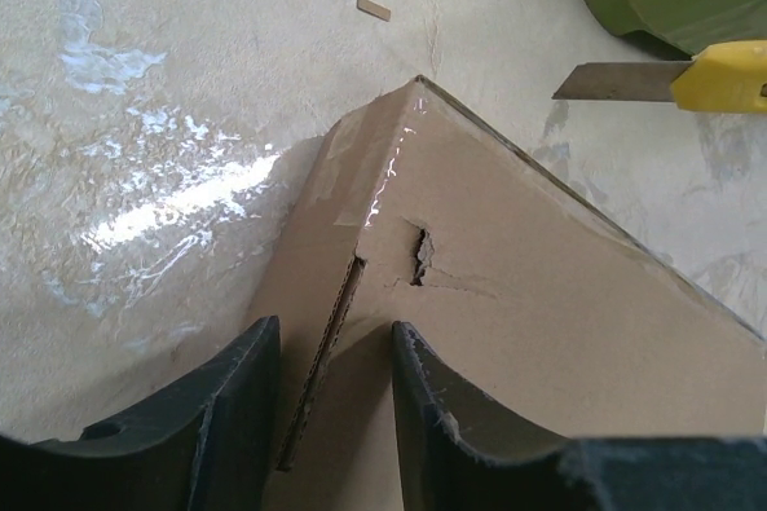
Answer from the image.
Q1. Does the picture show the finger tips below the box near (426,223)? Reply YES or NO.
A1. YES

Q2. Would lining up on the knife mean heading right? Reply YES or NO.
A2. YES

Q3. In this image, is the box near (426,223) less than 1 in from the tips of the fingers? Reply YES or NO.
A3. NO

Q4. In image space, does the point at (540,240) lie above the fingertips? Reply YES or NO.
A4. YES

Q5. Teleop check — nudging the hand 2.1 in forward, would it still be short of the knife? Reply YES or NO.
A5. NO

